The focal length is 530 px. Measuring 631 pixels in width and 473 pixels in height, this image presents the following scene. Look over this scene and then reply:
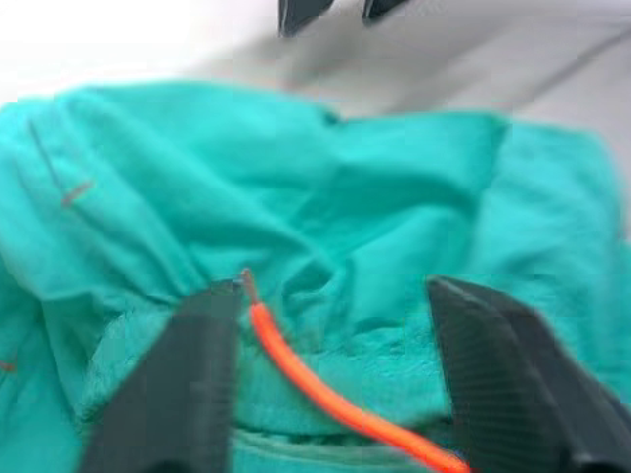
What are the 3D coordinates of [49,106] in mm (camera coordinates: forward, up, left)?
(157, 40, 82)

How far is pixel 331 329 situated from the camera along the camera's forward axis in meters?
0.148

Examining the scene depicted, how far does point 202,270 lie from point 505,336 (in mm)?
90

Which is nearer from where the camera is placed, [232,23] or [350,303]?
[350,303]

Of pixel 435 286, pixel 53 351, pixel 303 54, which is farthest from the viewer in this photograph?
pixel 303 54

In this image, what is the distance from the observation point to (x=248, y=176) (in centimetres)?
16.6

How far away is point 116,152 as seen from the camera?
0.499 feet

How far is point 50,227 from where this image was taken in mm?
140

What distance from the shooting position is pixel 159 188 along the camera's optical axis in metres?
0.151

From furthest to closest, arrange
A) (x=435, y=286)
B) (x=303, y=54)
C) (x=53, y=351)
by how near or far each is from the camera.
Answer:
(x=303, y=54) → (x=53, y=351) → (x=435, y=286)

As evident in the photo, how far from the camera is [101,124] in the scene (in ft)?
0.506

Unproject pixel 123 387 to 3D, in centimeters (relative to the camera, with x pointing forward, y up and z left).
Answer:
(6.4, -1.9, 2.4)

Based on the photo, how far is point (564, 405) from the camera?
0.063m

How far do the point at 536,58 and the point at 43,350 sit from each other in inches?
10.08

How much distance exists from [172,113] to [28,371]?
0.293ft

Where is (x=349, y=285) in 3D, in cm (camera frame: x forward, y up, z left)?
(14.9, -1.4, -0.9)

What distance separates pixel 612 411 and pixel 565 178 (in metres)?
0.117

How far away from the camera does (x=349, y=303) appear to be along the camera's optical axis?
14.9cm

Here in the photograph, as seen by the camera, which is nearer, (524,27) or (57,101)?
(57,101)

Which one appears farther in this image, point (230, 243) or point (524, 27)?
point (524, 27)

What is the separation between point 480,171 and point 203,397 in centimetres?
13.9

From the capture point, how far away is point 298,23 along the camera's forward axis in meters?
0.255
